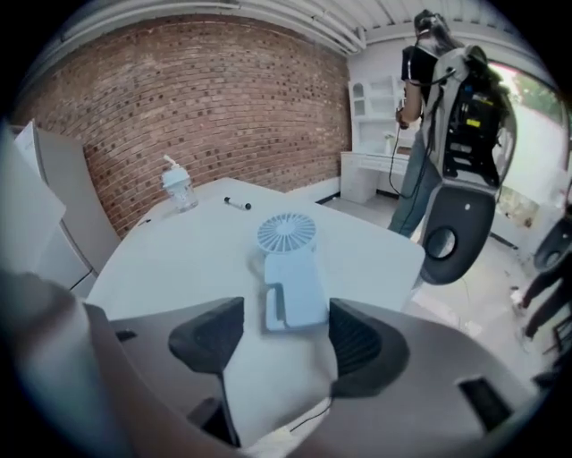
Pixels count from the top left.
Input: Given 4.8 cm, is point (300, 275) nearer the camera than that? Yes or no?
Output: no
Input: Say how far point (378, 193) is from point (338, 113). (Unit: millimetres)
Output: 1583 mm
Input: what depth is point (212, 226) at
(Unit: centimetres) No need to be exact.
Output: 28 cm
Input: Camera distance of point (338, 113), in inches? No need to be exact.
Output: 65 in
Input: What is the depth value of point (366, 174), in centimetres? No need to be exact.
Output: 183 cm
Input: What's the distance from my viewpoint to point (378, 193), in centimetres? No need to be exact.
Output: 225 cm
